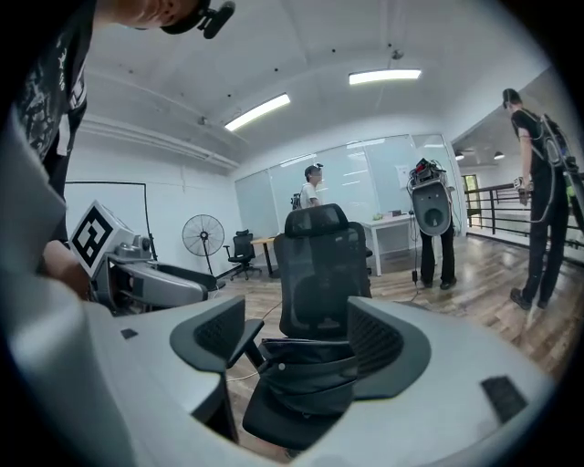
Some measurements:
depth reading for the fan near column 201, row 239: 7.8 ft
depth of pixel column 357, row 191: 8.6 ft
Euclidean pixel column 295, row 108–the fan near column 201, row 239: 12.0 ft
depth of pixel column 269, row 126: 10.1 ft
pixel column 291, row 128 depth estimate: 9.6 ft
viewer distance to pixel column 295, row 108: 8.9 ft
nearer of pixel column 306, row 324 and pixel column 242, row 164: Pixel column 306, row 324
